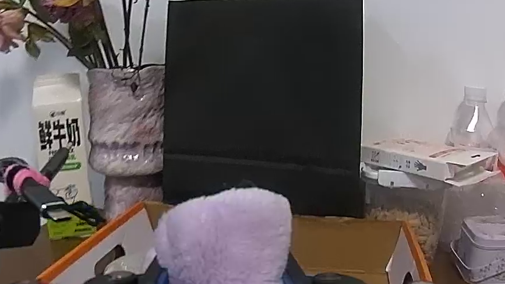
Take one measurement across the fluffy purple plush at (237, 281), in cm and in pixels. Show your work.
True size ≈ 3.0 cm
Endpoints: (169, 281), (281, 281)
Apparent size = 281 − 169 = 112 px
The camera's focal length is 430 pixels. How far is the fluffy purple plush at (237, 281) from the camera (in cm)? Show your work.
Depth = focal length × true size / apparent size = 430 × 3.0 / 112 = 11.5 cm
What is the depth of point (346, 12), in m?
0.451
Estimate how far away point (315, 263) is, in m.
0.506
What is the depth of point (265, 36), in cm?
50.1
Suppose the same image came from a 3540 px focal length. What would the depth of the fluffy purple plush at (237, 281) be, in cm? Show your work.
Depth = focal length × true size / apparent size = 3540 × 3.0 / 112 = 94.8 cm
